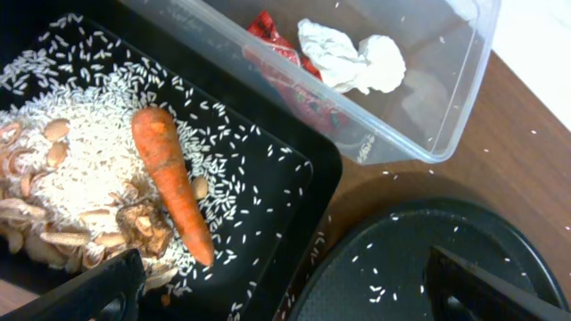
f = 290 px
<question>Quick one: lateral offset from the jaws to the orange carrot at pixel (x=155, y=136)?</question>
<answer>3.7 in left, approximately.</answer>
<question>Along the approach direction, how far is the orange carrot past the fingertips?</question>
<answer>4.9 in or so.</answer>
